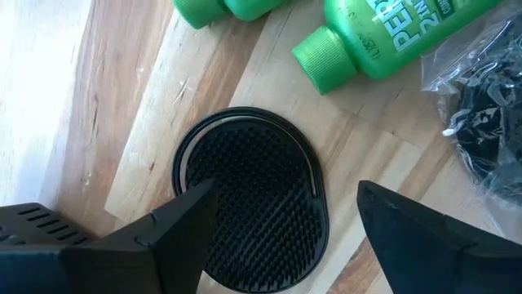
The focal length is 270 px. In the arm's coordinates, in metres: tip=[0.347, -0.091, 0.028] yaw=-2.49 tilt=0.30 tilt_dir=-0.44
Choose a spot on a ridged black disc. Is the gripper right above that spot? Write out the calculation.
Ridged black disc: at (243, 148)
Spot straight below the gripper: (289, 183)
Gap right in the image ≈ -0.024 m
Gap up in the image ≈ 0.017 m
Image right, in the arm's axes = (cos(yaw), sin(yaw)) = (cos(-2.49), sin(-2.49)) = (-0.795, -0.606)
Image up, in the arm's axes = (-sin(yaw), cos(yaw)) = (0.606, -0.795)
Move = gap right · image right + gap up · image up = -0.024 · (-0.795, -0.606) + 0.017 · (0.606, -0.795) = (0.029, 0.001) m
Goal = tip + move = (0.347, -0.091) + (0.029, 0.001) = (0.376, -0.090) m
Distance to move = √(0.029² + 0.001²) = 0.029 m
Lined up (within 0.02 m)? 0.029 ≥ 0.02, so no
